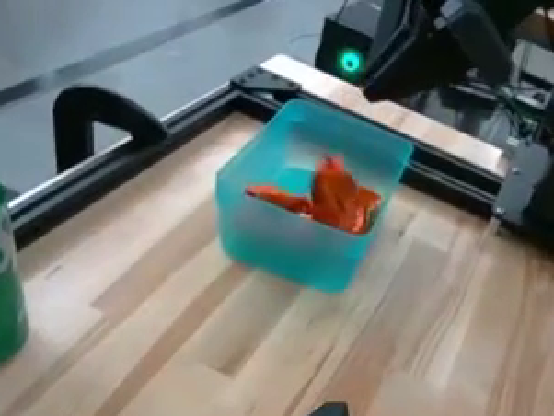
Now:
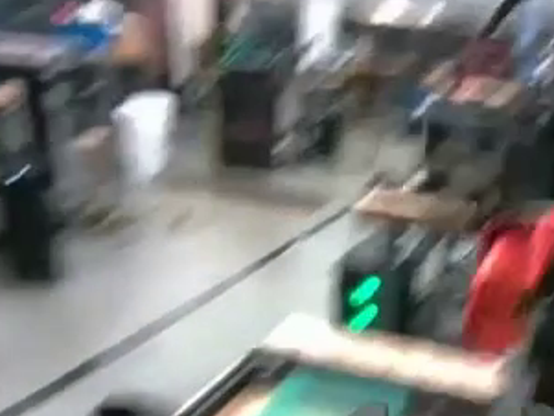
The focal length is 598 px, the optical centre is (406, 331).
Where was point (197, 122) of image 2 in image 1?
out of view
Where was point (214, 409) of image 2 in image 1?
[199, 128]
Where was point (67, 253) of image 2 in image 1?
out of view
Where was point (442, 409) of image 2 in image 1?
[446, 177]
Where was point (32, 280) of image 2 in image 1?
out of view
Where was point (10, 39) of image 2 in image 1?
out of view
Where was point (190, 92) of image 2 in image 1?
out of view
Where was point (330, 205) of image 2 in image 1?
out of view
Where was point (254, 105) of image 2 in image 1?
out of view
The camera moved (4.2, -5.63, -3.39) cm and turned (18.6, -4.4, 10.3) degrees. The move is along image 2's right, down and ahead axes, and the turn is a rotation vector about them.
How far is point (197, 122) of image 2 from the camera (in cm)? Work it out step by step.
In image 1: out of view, so can't triangulate
Depth ~ 550.7 cm
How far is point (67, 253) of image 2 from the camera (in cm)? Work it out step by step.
In image 1: out of view, so can't triangulate
Depth ~ 353.5 cm
